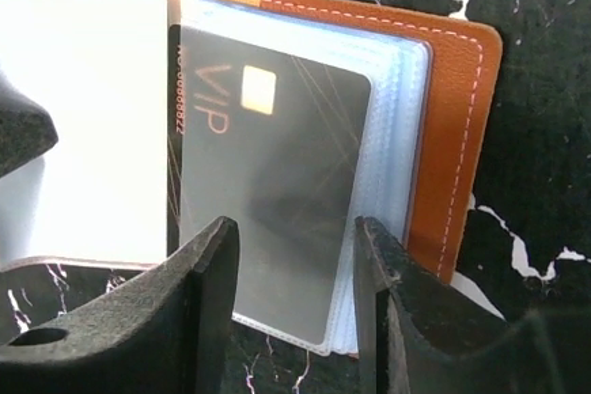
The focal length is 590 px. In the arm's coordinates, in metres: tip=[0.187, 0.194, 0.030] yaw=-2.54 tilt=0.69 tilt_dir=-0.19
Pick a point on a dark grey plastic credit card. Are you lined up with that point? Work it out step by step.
Dark grey plastic credit card: pixel (277, 169)
Going straight down, the gripper lands at: (314, 211)
Error right in the picture ~ -0.011 m
Error up in the picture ~ 0.010 m
Picture right, in the arm's axes = (cos(yaw), sin(yaw)) = (cos(-2.54), sin(-2.54)) = (-0.824, -0.566)
Picture up, in the arm's axes = (-sin(yaw), cos(yaw)) = (0.566, -0.824)
Move = error right * picture right + error up * picture up = -0.011 * (-0.824, -0.566) + 0.010 * (0.566, -0.824) = (0.015, -0.002) m
Goal = tip + move = (0.187, 0.194) + (0.015, -0.002) = (0.202, 0.192) m
Length of the move = sqrt(0.015**2 + (-0.002)**2) = 0.015 m
Lined up (within 0.02 m)? 0.015 < 0.02, so yes
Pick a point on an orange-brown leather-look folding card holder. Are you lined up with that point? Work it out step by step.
Orange-brown leather-look folding card holder: pixel (459, 118)
Going straight down, the gripper lands at: (314, 211)
Error right in the picture ~ 0.035 m
Error up in the picture ~ 0.029 m
Picture right, in the arm's axes = (cos(yaw), sin(yaw)) = (cos(-2.54), sin(-2.54)) = (-0.824, -0.566)
Picture up, in the arm's axes = (-sin(yaw), cos(yaw)) = (0.566, -0.824)
Move = error right * picture right + error up * picture up = 0.035 * (-0.824, -0.566) + 0.029 * (0.566, -0.824) = (-0.012, -0.044) m
Goal = tip + move = (0.187, 0.194) + (-0.012, -0.044) = (0.175, 0.150) m
Length of the move = sqrt((-0.012)**2 + (-0.044)**2) = 0.046 m
Lined up (within 0.02 m)? 0.046 >= 0.02, so no
